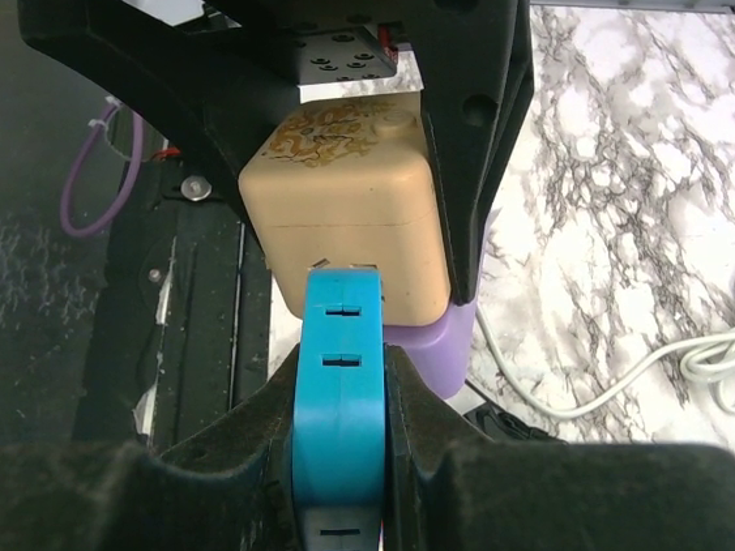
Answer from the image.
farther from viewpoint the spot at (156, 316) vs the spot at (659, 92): The spot at (659, 92)
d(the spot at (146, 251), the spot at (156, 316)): 7.0 centimetres
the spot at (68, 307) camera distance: 46.5 centimetres
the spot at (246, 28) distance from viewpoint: 14.8 centimetres
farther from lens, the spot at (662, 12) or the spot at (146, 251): The spot at (662, 12)
